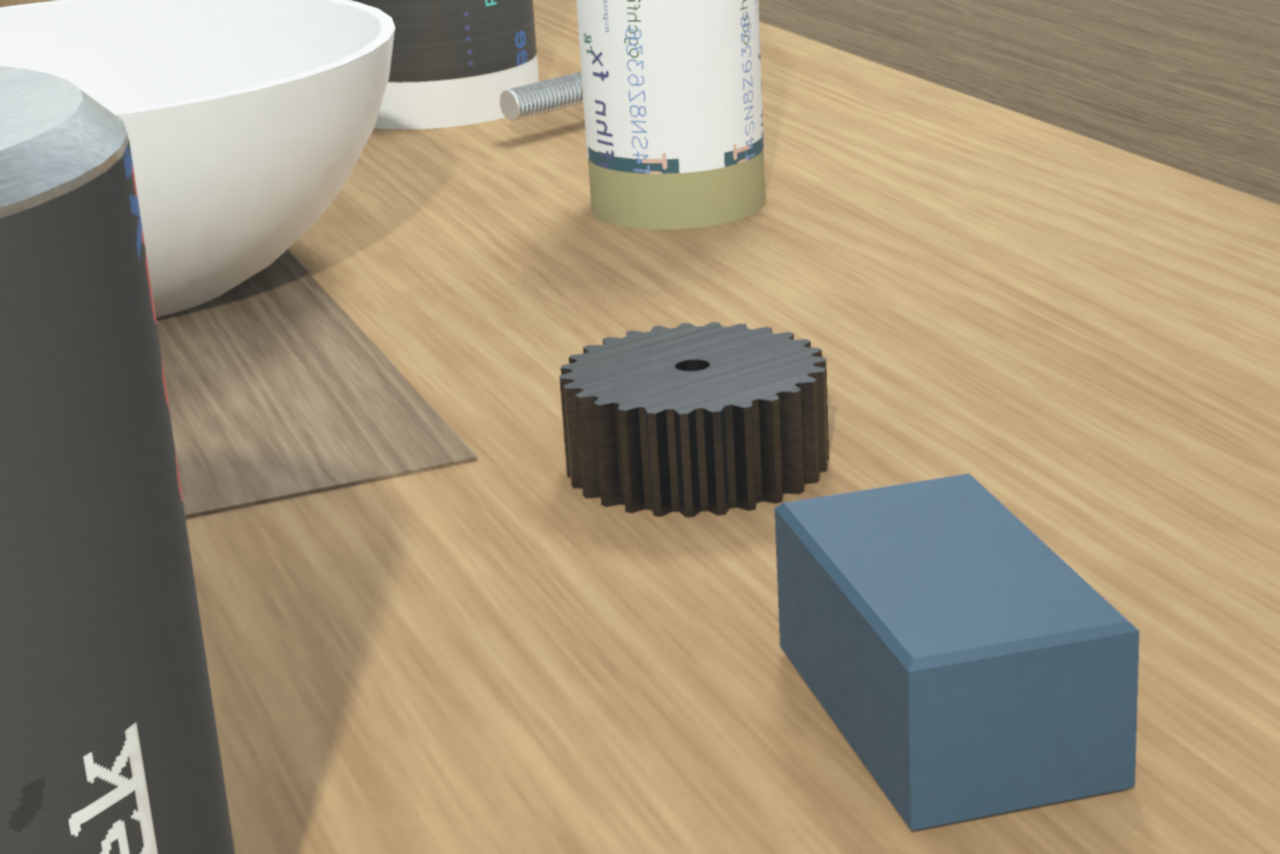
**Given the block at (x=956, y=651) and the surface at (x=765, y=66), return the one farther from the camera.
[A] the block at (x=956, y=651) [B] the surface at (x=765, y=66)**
B

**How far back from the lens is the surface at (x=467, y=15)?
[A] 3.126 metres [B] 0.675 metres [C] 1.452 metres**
B

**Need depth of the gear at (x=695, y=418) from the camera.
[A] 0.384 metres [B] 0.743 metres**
A

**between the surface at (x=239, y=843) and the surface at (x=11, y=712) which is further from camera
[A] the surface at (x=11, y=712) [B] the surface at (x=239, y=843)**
B

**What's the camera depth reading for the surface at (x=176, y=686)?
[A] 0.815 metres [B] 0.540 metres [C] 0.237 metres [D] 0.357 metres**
C

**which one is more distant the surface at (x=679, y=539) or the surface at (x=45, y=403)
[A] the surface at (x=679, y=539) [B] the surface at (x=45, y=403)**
A

